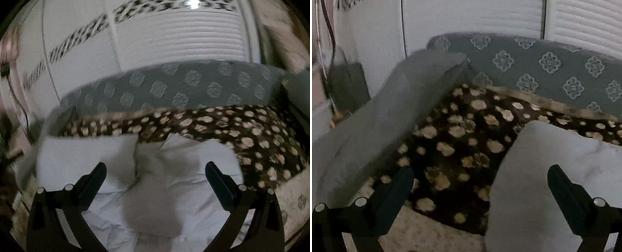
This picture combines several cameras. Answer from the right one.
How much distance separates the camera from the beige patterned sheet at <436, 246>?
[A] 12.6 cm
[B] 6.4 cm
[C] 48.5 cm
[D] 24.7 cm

[D] 24.7 cm

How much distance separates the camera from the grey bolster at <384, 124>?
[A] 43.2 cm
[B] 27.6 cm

[A] 43.2 cm

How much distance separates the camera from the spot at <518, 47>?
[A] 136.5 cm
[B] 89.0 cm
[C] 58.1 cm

[C] 58.1 cm

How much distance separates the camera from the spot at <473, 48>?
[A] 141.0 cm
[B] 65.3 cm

[B] 65.3 cm

